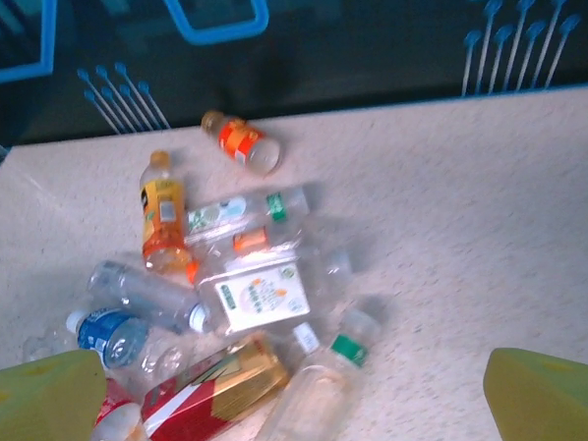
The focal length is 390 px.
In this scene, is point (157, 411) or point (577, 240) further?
point (577, 240)

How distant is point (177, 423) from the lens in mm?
345

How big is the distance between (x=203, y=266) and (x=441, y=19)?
1.417 ft

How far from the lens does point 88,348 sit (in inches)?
16.69

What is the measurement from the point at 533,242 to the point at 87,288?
58.0 centimetres

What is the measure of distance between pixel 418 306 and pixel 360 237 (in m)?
0.111

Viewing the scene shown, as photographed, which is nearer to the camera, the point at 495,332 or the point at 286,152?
the point at 495,332

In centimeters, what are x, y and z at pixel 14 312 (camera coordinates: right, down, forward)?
(-41.0, 13.6, 55.0)

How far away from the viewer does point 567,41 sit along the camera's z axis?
1.636ft

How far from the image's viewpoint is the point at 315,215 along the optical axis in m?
0.519

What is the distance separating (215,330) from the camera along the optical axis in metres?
0.431

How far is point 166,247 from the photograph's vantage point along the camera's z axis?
0.472 m

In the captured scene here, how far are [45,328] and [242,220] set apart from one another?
0.322 metres

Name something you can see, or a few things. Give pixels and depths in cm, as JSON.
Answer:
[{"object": "green-capped bottle", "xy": [316, 394], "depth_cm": 36.2}, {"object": "white-labelled bottle", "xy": [257, 299], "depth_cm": 40.4}]

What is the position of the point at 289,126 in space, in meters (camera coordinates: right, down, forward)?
(-0.007, -0.152, 0.625)

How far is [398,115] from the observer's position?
582mm

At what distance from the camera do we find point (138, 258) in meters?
0.551

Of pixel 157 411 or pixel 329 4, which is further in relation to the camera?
pixel 329 4
